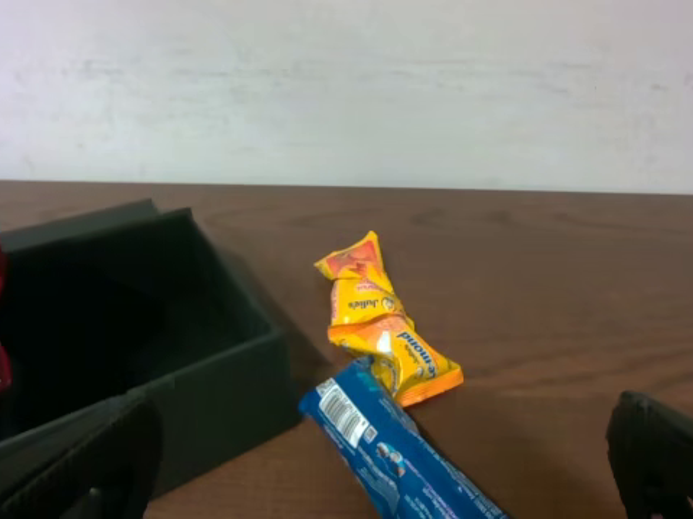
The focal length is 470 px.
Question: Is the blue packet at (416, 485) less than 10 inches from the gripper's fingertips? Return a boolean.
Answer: true

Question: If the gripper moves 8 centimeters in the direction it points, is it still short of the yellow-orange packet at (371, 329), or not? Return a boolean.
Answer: true

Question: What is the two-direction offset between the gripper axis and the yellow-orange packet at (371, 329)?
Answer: 0.2 inches left and 4.2 inches down

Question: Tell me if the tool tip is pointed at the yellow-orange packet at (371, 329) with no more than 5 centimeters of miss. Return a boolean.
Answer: false

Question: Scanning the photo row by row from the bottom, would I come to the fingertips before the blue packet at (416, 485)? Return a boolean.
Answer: false

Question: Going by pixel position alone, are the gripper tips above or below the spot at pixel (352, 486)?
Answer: above

